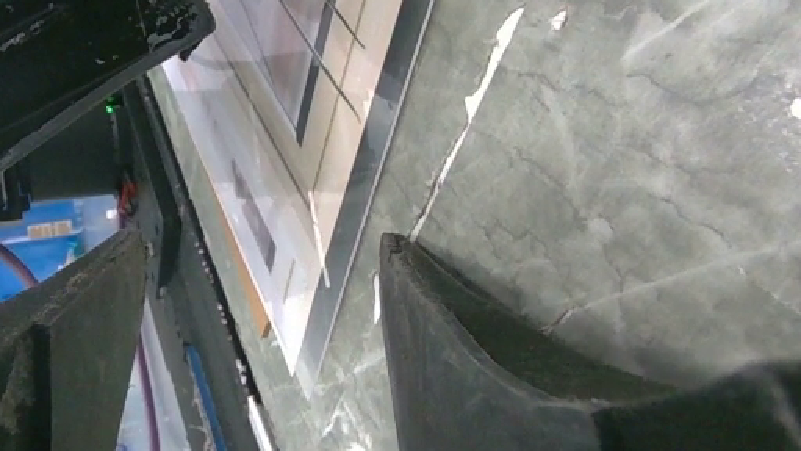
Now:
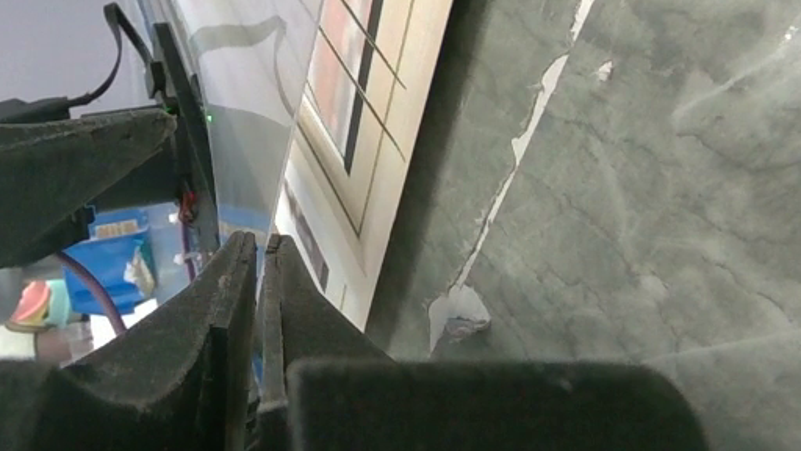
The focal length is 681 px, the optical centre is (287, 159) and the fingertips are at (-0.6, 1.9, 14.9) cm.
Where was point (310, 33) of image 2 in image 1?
[269, 4]
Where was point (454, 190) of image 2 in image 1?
[405, 155]
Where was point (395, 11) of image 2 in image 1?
out of view
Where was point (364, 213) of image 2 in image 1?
[315, 185]
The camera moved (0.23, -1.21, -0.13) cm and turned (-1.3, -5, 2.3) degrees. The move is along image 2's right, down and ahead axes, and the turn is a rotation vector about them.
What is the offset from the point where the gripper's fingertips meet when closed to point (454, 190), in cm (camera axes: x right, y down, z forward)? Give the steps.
In image 1: (405, 155)
Lens distortion: small
Corrected for the turn = (405, 155) rotated by (1.3, 5, -2.3) degrees = (467, 133)
Disparity in y = 133 − 190 = -57 px
Pixels from centre = 133 − 159 = -26 px
Depth = (focal length × move down − pixels from centre × move ahead) ÷ disparity = (681 × (-1.21) − (-26) × (-0.13)) ÷ (-57) = (-824.01 − 3.38) ÷ (-57) = -827.39 ÷ (-57) = 14.5 cm
Right of the camera = (x − centre x) × depth ÷ focal length = (454 − 287) × 14.5 ÷ 681 = 3.6 cm
Down from the camera = (y − centre y) × depth ÷ focal length = (190 − 159) × 14.5 ÷ 681 = 0.7 cm
Offset = (right, down, depth) − fingertips = (3.6, 0.7, 14.5) − (-0.6, 1.9, 14.9) = (4.2, -1.2, -0.4) cm
Would the fingertips close on that exact spot? maybe
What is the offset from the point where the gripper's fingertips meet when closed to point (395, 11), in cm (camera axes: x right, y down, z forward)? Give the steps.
In image 1: out of view, so can't triangulate
Depth ≈ 14.6 cm
Right of the camera = (x − centre x) × depth ÷ focal length = (395 − 287) × 14.6 ÷ 681 = 2.3 cm
Down from the camera = (y − centre y) × depth ÷ focal length = (11 − 159) × 14.6 ÷ 681 = -3.2 cm
Offset = (right, down, depth) − fingertips = (2.3, -3.2, 14.6) − (-0.6, 1.9, 14.9) = (2.9, -5.1, -0.3) cm
Would the fingertips close on that exact spot? no
